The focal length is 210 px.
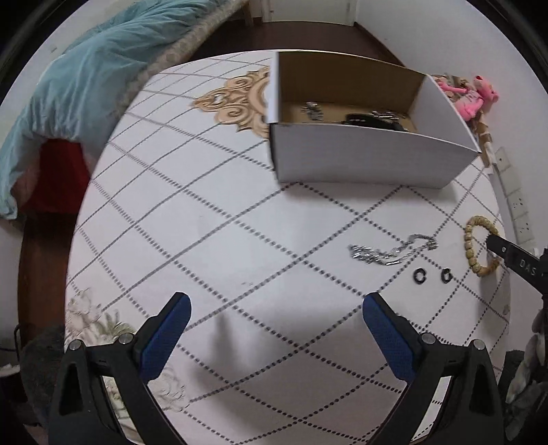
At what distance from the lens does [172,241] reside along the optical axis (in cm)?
17.0

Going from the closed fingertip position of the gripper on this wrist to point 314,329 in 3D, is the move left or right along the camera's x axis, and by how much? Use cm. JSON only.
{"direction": "right", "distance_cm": 2.9}

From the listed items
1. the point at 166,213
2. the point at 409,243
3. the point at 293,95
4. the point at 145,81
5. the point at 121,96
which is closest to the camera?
the point at 409,243

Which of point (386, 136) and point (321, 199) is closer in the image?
point (386, 136)

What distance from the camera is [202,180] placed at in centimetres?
18.8

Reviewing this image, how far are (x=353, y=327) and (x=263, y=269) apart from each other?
0.08m

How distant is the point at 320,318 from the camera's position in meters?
0.15

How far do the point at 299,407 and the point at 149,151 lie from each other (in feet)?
1.00

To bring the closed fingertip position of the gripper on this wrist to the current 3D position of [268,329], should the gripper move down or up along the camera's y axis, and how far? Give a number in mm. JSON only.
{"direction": "down", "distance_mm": 38}

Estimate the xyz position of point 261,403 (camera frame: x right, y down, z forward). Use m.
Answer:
(-0.011, 0.135, 0.125)

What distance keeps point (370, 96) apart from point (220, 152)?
0.609 ft

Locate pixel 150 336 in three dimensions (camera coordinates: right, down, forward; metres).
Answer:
(-0.051, 0.042, 0.067)

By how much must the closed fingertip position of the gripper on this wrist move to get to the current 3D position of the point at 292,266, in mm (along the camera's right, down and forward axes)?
(13, -9, 29)

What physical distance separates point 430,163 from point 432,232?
6.6cm

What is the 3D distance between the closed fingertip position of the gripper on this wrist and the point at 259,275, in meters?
0.03

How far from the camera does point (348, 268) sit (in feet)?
0.51

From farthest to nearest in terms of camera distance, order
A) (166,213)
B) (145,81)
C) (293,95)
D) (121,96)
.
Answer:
1. (145,81)
2. (121,96)
3. (293,95)
4. (166,213)

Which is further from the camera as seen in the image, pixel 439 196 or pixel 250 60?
pixel 250 60

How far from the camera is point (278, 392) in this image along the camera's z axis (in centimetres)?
12.8

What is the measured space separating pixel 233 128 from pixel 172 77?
8.85 inches

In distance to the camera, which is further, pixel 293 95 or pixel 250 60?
pixel 250 60

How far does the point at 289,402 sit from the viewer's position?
0.409 feet

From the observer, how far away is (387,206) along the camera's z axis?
170mm

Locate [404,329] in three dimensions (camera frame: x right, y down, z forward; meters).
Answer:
(0.055, 0.041, 0.071)

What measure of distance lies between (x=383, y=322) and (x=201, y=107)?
29.0 cm

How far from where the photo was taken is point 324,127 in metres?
0.11

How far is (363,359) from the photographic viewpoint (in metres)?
0.13
